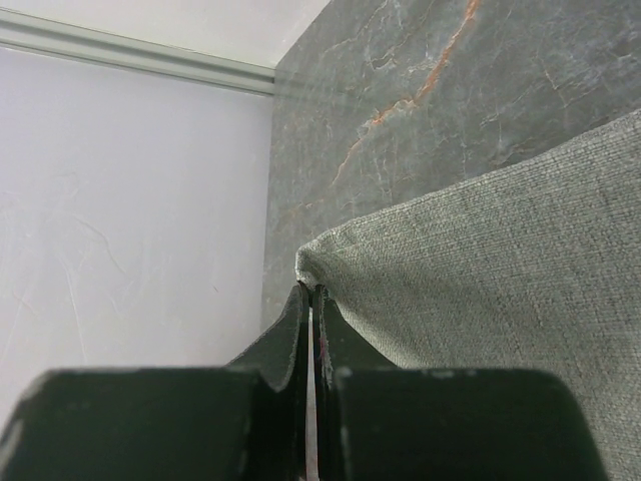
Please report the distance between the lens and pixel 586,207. 0.114 m or so.
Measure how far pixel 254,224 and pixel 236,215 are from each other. It's about 0.027 m.
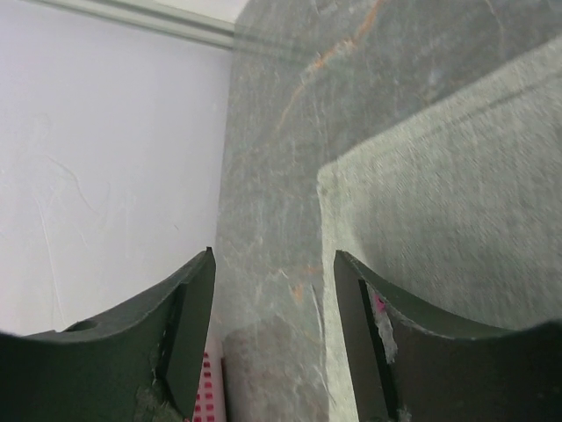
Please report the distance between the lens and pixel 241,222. 0.360 m or so.
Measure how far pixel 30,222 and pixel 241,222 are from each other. It's about 0.303 m.
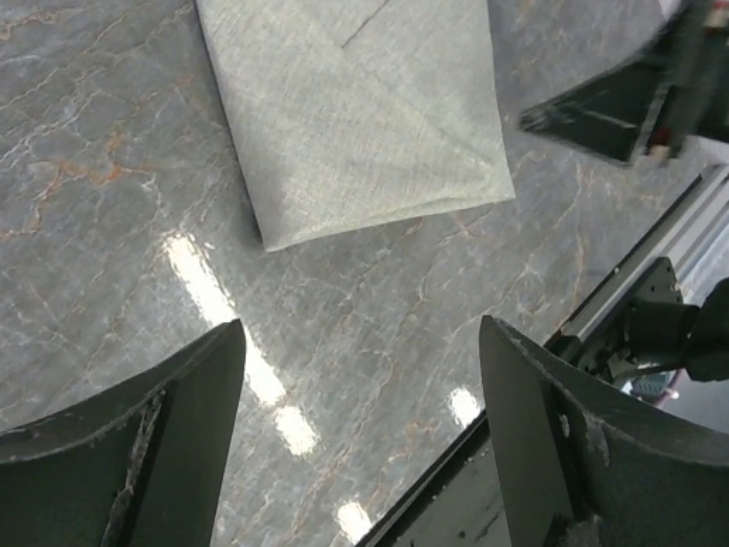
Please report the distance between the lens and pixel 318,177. 0.329 m or so.
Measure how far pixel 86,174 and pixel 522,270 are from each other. It's about 0.353 m.
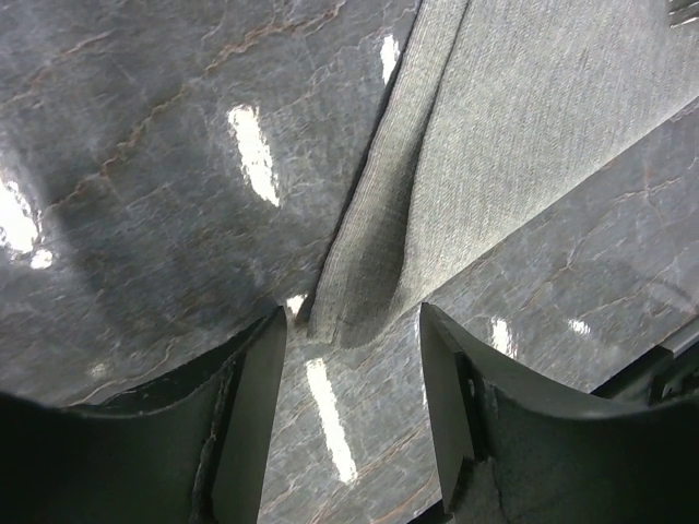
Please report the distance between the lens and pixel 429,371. 0.128 m or so.
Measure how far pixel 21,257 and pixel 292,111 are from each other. It's about 0.083 m.
